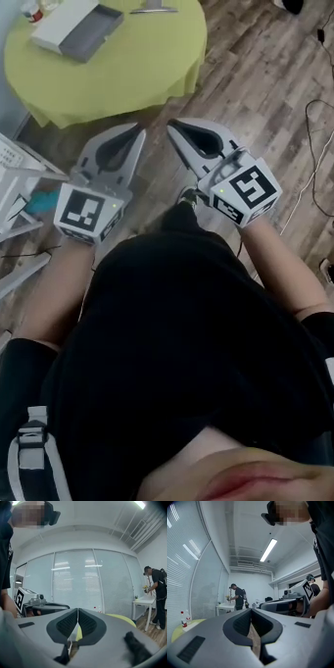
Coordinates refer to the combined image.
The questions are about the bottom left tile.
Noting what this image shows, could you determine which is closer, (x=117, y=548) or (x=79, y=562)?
(x=79, y=562)

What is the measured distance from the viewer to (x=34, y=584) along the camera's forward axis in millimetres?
934

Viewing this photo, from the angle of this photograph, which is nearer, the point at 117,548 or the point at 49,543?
the point at 49,543

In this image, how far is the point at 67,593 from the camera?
1.016m

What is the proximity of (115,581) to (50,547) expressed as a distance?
2.157m

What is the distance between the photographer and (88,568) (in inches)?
45.60

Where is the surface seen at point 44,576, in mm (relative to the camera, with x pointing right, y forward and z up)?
(-972, 1007, 213)

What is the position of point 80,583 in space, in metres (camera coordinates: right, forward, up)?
(-0.053, 1.083, 0.025)

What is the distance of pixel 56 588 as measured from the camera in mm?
999

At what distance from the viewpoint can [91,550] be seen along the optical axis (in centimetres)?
127.1

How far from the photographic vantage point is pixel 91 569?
1.161m

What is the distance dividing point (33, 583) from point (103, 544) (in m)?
2.453

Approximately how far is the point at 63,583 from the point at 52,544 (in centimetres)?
147.1

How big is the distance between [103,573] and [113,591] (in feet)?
1.607

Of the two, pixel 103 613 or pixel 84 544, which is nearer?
pixel 103 613

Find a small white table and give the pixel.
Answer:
(144,600)

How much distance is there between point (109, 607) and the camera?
1055 millimetres

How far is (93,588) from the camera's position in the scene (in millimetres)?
1091
